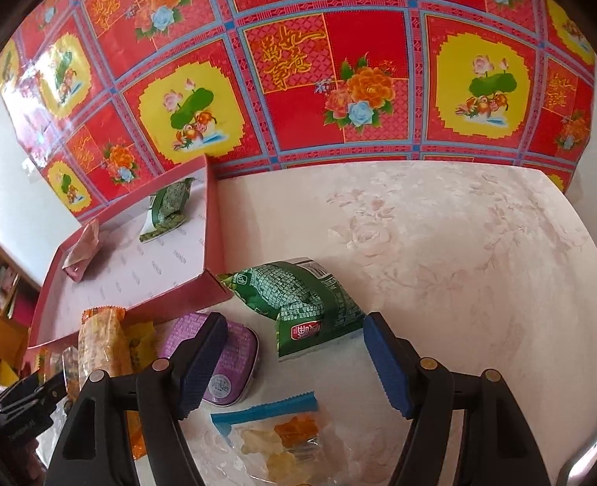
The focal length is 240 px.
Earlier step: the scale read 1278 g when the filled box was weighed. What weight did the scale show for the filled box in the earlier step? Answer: The scale showed 1278 g.
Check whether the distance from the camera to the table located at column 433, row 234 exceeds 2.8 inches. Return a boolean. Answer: True
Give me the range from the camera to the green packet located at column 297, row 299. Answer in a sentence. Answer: The z-distance from the camera to the green packet located at column 297, row 299 is 4.2 inches.
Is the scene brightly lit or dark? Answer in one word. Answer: Bright
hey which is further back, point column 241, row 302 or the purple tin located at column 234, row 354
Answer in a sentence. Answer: Of the two, point column 241, row 302 and the purple tin located at column 234, row 354, the farther is point column 241, row 302.
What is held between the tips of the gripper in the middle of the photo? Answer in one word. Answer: Nothing
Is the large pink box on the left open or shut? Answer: It is open.
